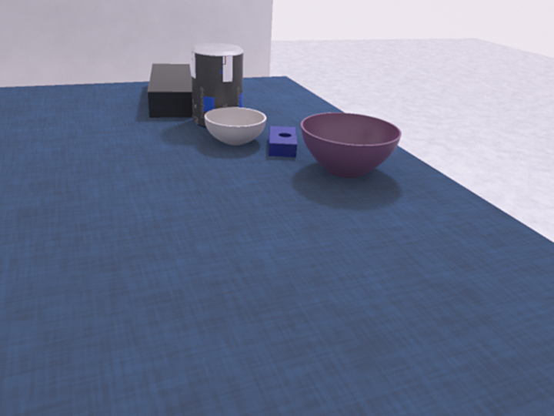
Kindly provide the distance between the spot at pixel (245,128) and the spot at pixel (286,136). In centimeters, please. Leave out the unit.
6.4
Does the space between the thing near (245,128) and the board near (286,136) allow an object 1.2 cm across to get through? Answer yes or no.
no
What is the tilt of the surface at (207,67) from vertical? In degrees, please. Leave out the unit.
0
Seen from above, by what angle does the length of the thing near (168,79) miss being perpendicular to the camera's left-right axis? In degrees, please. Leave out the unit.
12
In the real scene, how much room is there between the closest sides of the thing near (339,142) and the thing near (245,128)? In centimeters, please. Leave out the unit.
6.6
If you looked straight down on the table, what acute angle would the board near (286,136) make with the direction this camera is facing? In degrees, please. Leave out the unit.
2
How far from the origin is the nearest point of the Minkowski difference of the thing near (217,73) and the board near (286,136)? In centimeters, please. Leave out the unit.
6.2
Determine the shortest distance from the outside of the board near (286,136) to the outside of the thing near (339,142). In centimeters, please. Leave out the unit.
2.2
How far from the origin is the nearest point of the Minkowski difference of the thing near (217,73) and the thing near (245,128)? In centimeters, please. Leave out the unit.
0.5
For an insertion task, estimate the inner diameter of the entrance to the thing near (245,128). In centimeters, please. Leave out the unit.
7.9
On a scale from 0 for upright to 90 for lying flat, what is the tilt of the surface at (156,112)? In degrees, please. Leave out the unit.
1
